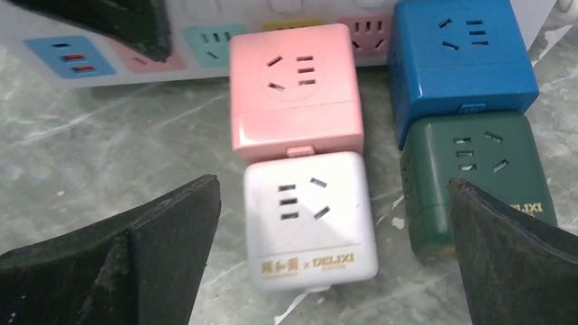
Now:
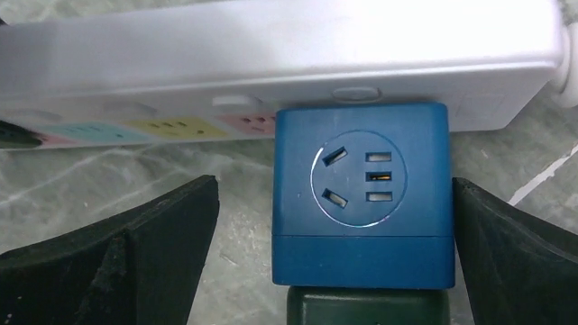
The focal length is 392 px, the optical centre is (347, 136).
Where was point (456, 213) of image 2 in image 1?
on the gripper
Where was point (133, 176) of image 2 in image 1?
[195, 95]
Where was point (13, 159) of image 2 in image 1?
[75, 90]
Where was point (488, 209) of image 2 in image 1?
on the gripper
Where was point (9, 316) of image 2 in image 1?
on the gripper
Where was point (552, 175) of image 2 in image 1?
hidden
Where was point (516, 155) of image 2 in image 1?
hidden
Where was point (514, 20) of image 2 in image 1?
out of view
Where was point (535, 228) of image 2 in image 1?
on the gripper
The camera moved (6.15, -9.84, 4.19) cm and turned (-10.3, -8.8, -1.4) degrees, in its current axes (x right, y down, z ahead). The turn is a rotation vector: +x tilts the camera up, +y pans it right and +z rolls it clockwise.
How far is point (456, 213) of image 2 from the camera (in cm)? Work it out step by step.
Same point in image 1: it moves with the camera, so can't triangulate
Depth by eye ≈ 13.9 cm
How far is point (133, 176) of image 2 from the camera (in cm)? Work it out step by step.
Same point in image 1: (195, 95)
Lens distortion: small
With the camera's turn undone = (195, 95) rotated by (10.3, 8.8, 1.4) degrees = (259, 22)
Parallax in y = 22 - 176 = -154 px
Pixels from centre = 22 - 136 = -114 px
Depth = (focal length · move down - pixels from centre · move ahead) / parallax = (392 · (-9.84) - (-114) · 4.19) / (-154) = (-3857.28 - (-477.66)) / (-154) = -3379.62 / (-154) = 21.9 cm
